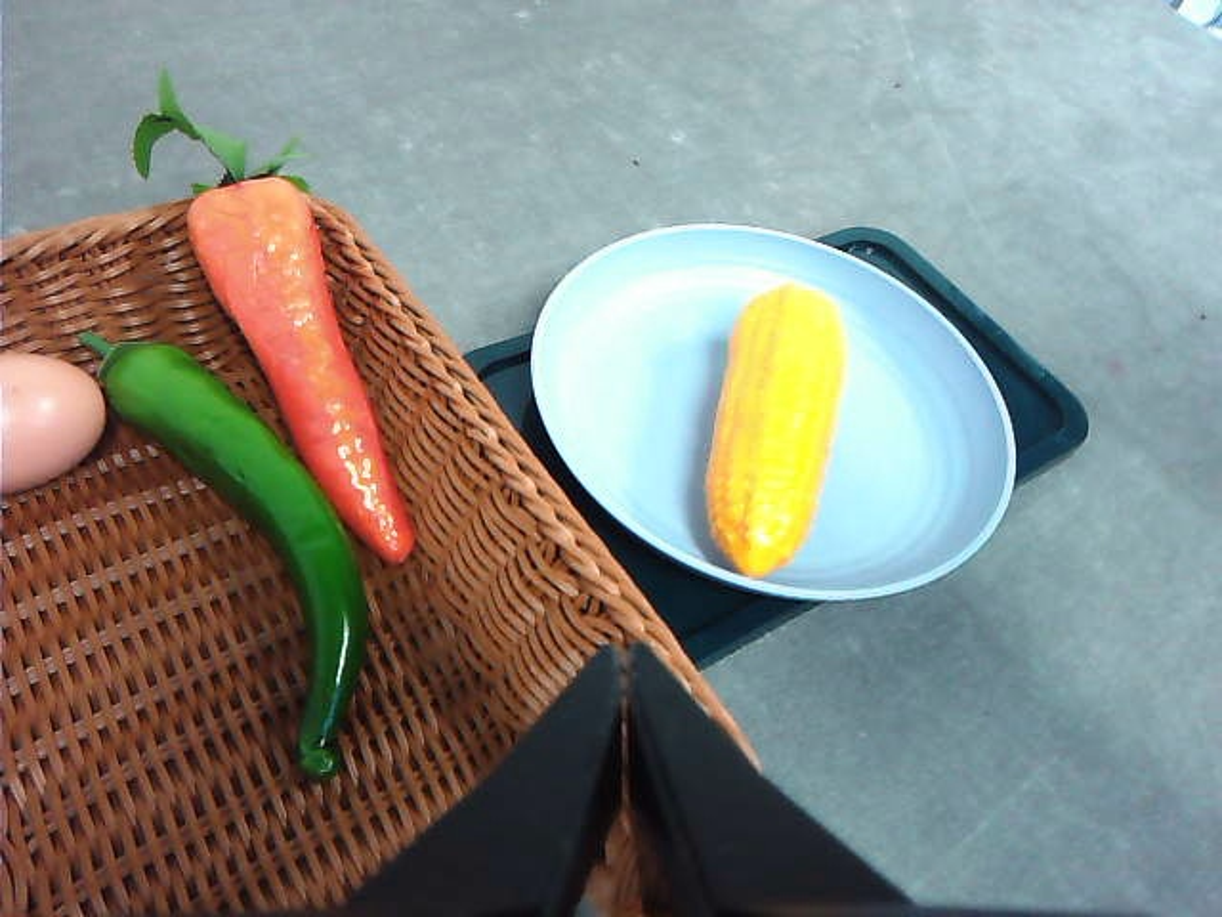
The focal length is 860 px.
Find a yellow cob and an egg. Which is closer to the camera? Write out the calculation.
Yellow cob: at (783, 383), depth ~ 34.3 cm
Egg: at (52, 405), depth ~ 27.4 cm
Comparison: 27.4 < 34.3
Answer: egg
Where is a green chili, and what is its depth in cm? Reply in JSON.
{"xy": [159, 390], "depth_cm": 28.7}
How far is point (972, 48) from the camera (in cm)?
65.6
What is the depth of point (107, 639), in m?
0.264
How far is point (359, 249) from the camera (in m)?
0.317
